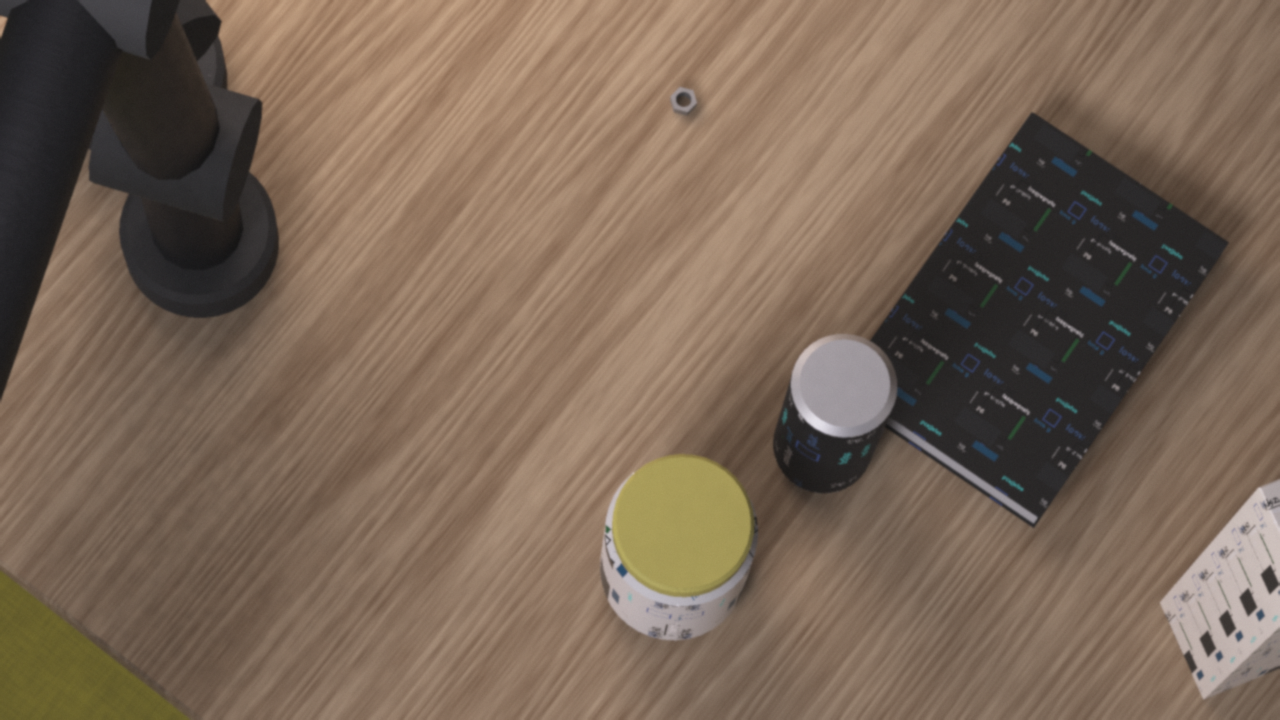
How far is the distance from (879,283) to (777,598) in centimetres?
18.1

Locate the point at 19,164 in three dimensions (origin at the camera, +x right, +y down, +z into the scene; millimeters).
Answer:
(-247, -78, 1539)

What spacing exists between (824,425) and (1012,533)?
0.17 metres

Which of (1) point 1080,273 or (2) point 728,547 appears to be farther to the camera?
(1) point 1080,273

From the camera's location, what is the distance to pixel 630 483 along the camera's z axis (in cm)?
192.0

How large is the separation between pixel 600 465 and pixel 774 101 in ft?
0.74

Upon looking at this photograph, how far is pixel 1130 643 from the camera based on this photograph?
202.8 cm

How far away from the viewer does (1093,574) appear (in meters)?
2.04

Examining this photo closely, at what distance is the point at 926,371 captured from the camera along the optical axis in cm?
203.7

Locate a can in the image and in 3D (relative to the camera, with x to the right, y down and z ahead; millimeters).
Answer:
[834,413], at (96, 27, 1916)

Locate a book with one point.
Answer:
(1038, 316)

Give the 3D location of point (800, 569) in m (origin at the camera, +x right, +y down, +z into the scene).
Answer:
(0.084, 0.110, 2.032)

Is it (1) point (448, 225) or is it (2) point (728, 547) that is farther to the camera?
(1) point (448, 225)

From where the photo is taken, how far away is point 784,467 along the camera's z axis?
2.03 m

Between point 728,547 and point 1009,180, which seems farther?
point 1009,180

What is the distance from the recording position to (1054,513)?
6.709 ft

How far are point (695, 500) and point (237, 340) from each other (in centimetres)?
28.7

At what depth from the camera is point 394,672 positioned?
79.11 inches

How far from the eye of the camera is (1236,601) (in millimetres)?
1885
